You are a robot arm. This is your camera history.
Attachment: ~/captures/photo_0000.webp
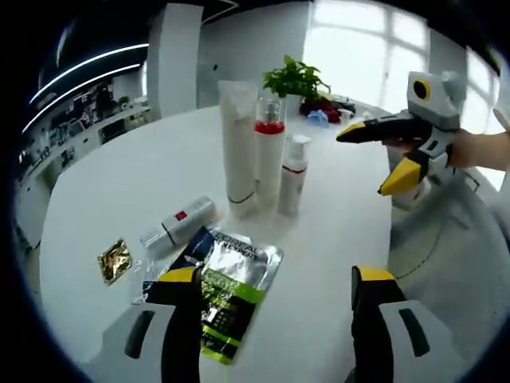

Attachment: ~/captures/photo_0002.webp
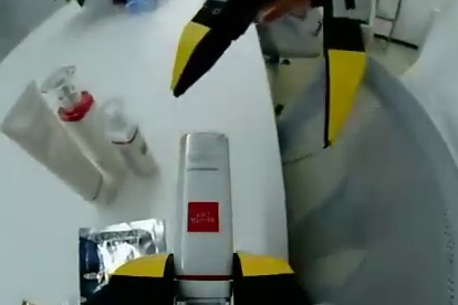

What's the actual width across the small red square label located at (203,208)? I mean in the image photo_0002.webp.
0.015 metres wide.
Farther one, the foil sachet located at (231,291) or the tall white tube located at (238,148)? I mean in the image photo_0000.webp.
The tall white tube sits farther back.
